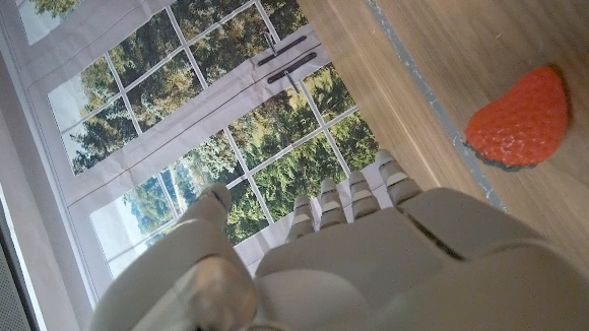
Question: Distance between the point at x=85, y=284 and the point at x=235, y=179 please
[A] 169.7 centimeters
[B] 44.7 centimeters
[C] 87.1 centimeters
[D] 22.9 centimeters
Answer: [B]

Question: Distance from the point at x=376, y=88 to the point at x=402, y=121?
[A] 3.1 centimeters
[B] 1.5 centimeters
[C] 14.2 centimeters
[D] 6.7 centimeters
Answer: [D]

Question: Is the distance from the camera to the point at x=152, y=31 smaller than the distance from the camera to the point at x=402, y=121?
[A] Yes
[B] No
Answer: [B]

Question: In the actual world, the point at x=212, y=38 is how far from the point at x=152, y=31?
[A] 28.6 centimeters
[B] 16.5 centimeters
Answer: [B]

Question: Please tell me whether the point at x=376, y=88 or the point at x=153, y=183 is farther from the camera.
[A] the point at x=153, y=183
[B] the point at x=376, y=88
Answer: [A]

Question: Along the viewing direction, how far away is the point at x=85, y=284?
[A] 55.8 centimeters
[B] 211.0 centimeters
[C] 108.5 centimeters
[D] 410.2 centimeters
Answer: [A]

Question: How far from the camera would you say the point at x=235, y=179 is?
[A] 52.3 centimeters
[B] 75.1 centimeters
Answer: [A]

